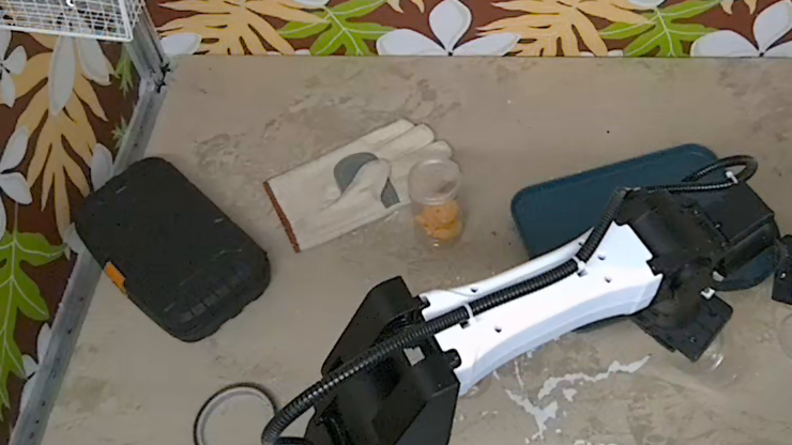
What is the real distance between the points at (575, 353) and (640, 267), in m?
0.39
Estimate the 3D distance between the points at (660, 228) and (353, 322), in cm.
24.5
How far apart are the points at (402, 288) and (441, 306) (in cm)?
3.0
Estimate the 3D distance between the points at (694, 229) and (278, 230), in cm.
61.4
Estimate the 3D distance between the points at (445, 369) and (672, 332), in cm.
31.5
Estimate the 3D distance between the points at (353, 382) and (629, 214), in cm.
24.3
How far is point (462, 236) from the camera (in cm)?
103.7
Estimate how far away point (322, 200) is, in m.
1.06
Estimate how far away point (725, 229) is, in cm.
66.0
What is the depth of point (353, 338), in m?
0.55
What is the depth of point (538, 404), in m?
0.90
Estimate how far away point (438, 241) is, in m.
1.04
